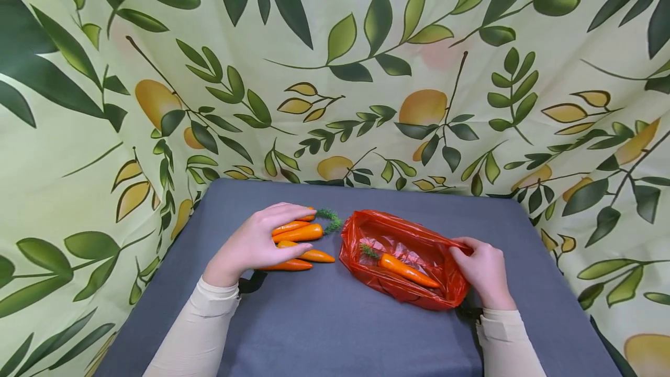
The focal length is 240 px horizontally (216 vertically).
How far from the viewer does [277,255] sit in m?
0.393

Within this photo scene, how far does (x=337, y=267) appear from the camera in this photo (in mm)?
611

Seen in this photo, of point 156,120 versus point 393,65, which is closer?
point 393,65

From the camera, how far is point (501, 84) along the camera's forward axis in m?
0.499

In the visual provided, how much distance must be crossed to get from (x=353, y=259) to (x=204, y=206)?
1.585ft

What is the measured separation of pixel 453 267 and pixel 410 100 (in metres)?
0.420

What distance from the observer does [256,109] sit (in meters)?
0.554

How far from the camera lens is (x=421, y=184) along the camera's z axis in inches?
30.94

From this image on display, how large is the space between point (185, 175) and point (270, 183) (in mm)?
270

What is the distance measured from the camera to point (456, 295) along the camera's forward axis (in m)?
0.492

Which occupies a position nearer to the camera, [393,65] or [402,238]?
[393,65]

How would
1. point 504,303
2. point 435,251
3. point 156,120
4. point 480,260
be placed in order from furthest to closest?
point 435,251 → point 156,120 → point 480,260 → point 504,303

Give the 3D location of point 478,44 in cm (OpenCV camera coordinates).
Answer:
(25.0, -27.5, 41.7)

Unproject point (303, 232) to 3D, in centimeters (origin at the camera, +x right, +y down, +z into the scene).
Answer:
(-7.7, 12.6, 62.7)

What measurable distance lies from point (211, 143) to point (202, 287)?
1.513ft

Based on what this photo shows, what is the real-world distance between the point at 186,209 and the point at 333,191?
43.1 centimetres

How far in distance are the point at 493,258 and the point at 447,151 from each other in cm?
32.1

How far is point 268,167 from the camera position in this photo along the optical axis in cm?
74.8

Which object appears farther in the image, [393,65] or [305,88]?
[305,88]

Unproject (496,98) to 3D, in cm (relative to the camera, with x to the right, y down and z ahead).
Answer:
(35.6, -21.8, 52.7)

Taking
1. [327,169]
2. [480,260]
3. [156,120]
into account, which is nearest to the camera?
[480,260]

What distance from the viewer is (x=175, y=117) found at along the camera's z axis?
0.591m

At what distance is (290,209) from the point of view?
1.386 feet
